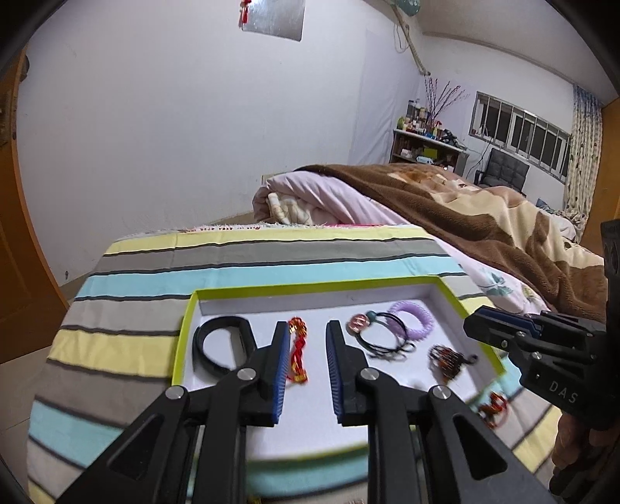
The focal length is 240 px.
**Question:** Which is nearer in depth, pixel (486, 142) or pixel (171, 166)?
**Answer:** pixel (171, 166)

**Question:** How much farther off is pixel (441, 140) than pixel (233, 215)? Use centimeters.
**Answer:** 45.6 cm

**Question:** From where the camera is, is pixel (345, 366) the more distant one compared to pixel (481, 389)? Return a boolean.
**Answer:** false

**Question:** What distance is pixel (188, 334) from the camera at? Use centimeters.
**Answer:** 17.8 cm

**Question:** What's the straight distance from pixel (345, 366) over to pixel (171, 166)? Use centimeters.
**Answer:** 120.1 cm

**Question:** Find the real distance, not the image one, between pixel (481, 389) and pixel (486, 142). Use centimeters.
**Answer:** 263.1 cm

**Question:** Compute the norm of the vector from pixel (233, 215) to pixel (188, 334). Use centimeters.
**Answer:** 126.3 cm

